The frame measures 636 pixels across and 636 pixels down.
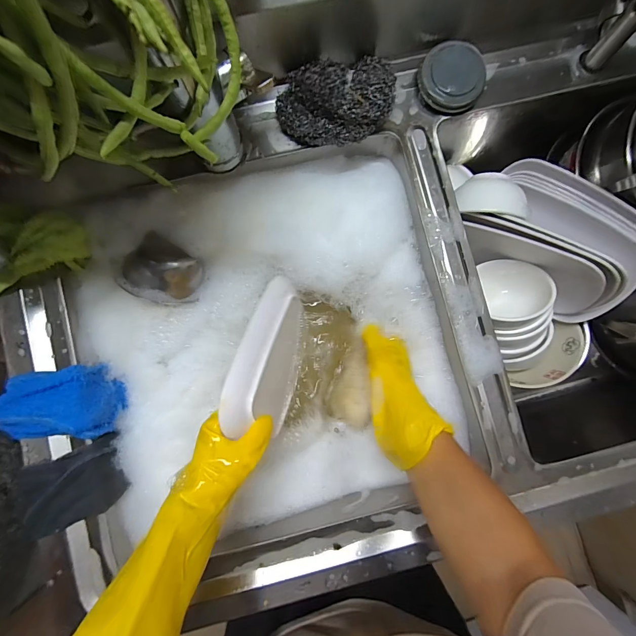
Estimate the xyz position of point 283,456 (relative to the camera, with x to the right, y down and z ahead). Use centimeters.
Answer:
(-4.7, 18.9, 44.2)

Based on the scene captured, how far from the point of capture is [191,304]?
0.45m

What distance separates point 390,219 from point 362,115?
128mm

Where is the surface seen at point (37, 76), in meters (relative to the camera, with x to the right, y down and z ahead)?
(-0.148, -0.128, 0.171)

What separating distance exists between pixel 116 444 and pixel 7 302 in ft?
0.70

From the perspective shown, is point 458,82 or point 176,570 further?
point 458,82

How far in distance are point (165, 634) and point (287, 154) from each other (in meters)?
0.49

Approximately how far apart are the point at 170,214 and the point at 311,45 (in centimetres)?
27.8

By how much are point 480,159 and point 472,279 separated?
12.52 inches

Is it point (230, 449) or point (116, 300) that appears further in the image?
point (116, 300)

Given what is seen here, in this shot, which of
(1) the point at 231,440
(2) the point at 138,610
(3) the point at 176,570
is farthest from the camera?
(1) the point at 231,440

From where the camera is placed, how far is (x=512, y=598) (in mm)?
230

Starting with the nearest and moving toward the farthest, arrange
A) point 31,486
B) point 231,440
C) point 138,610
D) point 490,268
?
point 138,610
point 231,440
point 31,486
point 490,268

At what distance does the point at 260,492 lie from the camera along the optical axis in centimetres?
43.6

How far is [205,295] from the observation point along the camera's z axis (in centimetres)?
45.5

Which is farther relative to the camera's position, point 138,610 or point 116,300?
point 116,300

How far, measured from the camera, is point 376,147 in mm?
453

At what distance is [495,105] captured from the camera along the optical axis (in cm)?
43.3

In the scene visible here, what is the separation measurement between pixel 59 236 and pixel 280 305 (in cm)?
27.2

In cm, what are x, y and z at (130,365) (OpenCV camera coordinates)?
(-24.7, 6.2, 42.8)

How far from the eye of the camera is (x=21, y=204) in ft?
1.28

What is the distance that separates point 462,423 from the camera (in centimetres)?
43.1

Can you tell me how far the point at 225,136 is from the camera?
36.1cm
